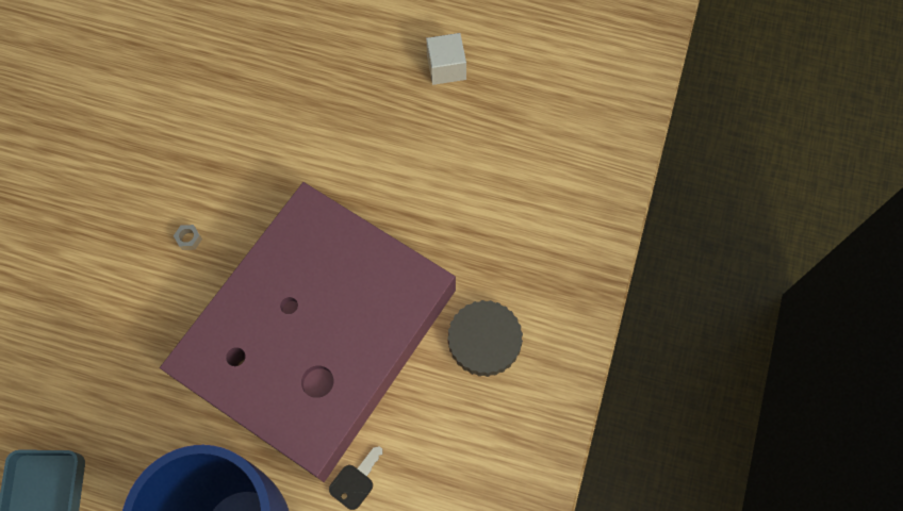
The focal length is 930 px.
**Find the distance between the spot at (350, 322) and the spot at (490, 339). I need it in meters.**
0.095

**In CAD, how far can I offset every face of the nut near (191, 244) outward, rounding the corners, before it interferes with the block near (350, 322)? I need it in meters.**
0.046

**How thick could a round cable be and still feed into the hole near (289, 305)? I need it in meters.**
0.012

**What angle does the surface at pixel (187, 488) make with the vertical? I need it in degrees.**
4

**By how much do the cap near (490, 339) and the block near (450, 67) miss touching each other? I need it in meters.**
0.178

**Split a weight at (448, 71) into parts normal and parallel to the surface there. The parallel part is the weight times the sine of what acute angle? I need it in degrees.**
90

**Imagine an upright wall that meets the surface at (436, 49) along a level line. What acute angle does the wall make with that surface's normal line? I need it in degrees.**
0

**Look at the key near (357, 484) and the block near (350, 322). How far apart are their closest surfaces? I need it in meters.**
0.005

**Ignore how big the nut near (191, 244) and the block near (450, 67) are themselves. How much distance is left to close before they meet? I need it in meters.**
0.206

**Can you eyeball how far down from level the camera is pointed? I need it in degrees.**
70

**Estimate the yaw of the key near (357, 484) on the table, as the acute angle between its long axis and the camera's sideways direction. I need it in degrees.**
53

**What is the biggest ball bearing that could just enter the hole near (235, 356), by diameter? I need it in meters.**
0.013

